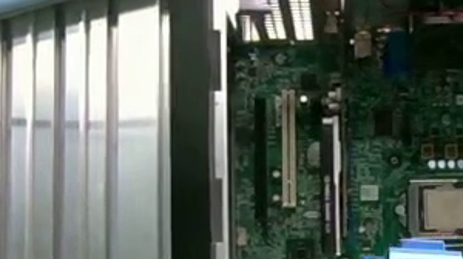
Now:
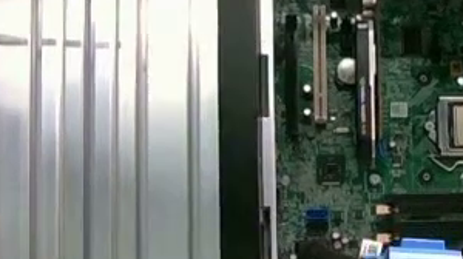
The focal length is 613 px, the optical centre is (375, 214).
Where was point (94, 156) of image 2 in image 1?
[64, 235]
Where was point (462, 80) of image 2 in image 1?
[432, 163]
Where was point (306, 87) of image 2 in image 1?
[275, 171]
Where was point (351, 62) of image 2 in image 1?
[320, 146]
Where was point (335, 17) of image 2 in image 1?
[305, 100]
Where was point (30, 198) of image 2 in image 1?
out of view
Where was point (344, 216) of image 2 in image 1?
out of view
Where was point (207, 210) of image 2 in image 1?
out of view
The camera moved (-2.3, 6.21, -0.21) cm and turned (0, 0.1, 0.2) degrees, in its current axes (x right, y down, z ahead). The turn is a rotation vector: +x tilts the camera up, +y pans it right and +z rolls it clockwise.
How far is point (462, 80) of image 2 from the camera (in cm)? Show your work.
In image 1: (432, 163)
Lens distortion: small
Without the rotation = (432, 163) rotated by (0, -0.1, -0.2) degrees = (431, 163)
Parallax in y = 163 - 80 = 83 px
Pixels from centre = 163 - 214 = -51 px
Depth = (focal length * move down - pixels from centre * move ahead) / parallax = (613 * 6.21 - (-51) * (-0.21)) / 83 = (3806.73 - 10.71) / 83 = 3796.02 / 83 = 45.7 cm
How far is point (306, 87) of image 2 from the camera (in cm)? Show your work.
In image 1: (275, 171)
Lens distortion: small
Without the rotation = (275, 171) rotated by (0, -0.1, -0.2) degrees = (274, 171)
Parallax in y = 171 - 87 = 84 px
Pixels from centre = 171 - 214 = -43 px
Depth = (focal length * move down - pixels from centre * move ahead) / parallax = (613 * 6.21 - (-43) * (-0.21)) / 84 = (3806.73 - 9.03) / 84 = 3797.7 / 84 = 45.2 cm
